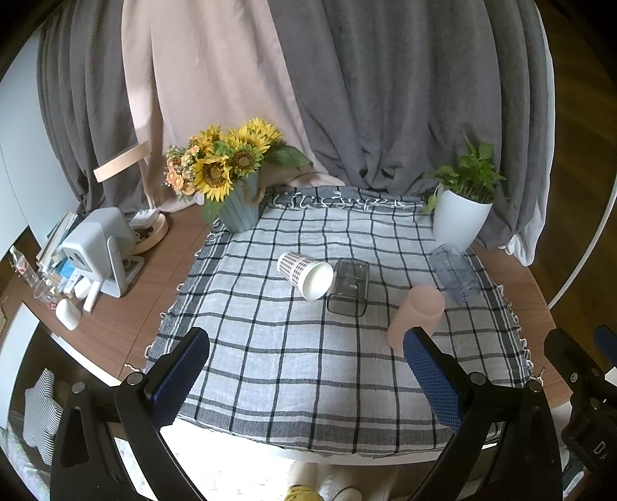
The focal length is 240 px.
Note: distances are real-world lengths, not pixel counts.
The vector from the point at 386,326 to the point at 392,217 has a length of 34.0 centimetres.
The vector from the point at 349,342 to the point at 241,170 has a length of 36.4 centimetres.
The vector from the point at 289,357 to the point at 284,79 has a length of 64.8 centimetres.
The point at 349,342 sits 36.0 centimetres from the camera.
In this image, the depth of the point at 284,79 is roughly 49.1 centimetres.
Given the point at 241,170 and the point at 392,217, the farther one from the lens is the point at 392,217.
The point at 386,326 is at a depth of 37.7 centimetres.
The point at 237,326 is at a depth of 39.1 centimetres.
